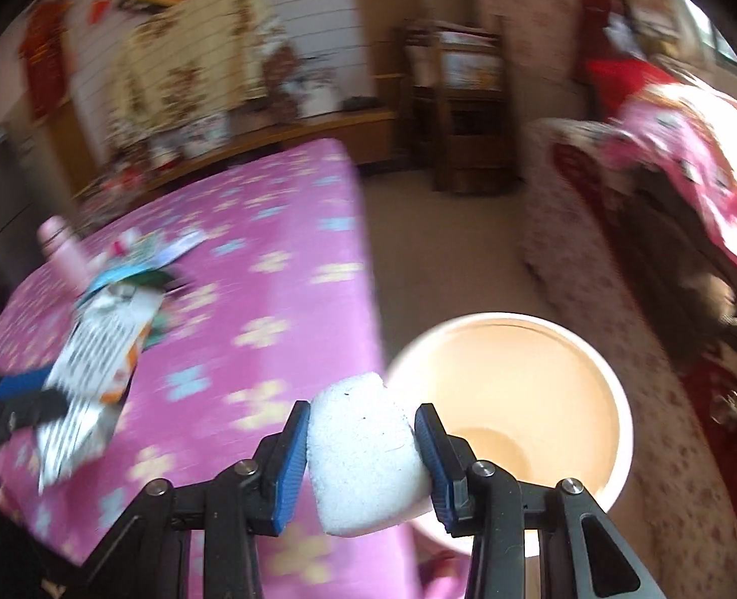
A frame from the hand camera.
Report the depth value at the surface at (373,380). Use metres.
Depth: 0.113 metres.

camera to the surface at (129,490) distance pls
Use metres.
The depth is 0.151 metres.

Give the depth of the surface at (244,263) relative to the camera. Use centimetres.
The surface at (244,263) sits about 34.5 centimetres away.

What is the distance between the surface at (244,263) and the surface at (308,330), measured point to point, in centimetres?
Somewhere around 15.2 centimetres.

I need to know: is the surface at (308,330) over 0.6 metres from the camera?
No

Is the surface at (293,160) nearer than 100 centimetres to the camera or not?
Yes

